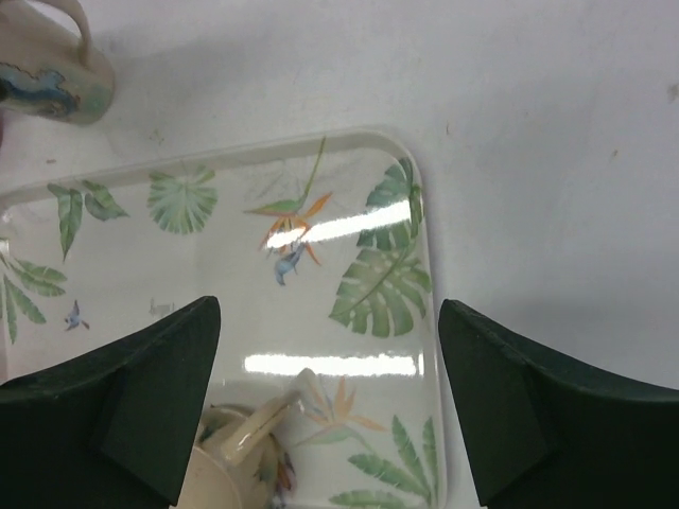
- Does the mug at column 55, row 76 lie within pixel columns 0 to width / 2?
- Yes
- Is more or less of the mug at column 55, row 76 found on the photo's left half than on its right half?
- More
